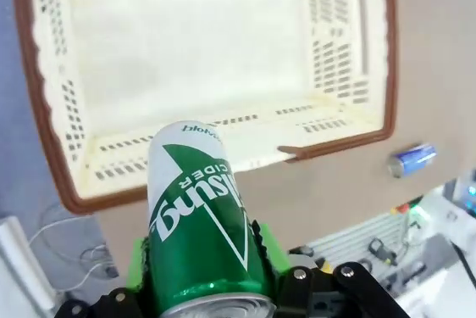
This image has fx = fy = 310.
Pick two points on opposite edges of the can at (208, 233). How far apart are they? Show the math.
Real size ≈ 4.6 cm
Edges: (149, 242), (250, 227)
Apparent size = sqrt((250 - 149)^2 + (242 - 227)^2) = 102 px
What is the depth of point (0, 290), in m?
1.199
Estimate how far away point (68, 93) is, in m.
0.324
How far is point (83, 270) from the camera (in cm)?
159.6
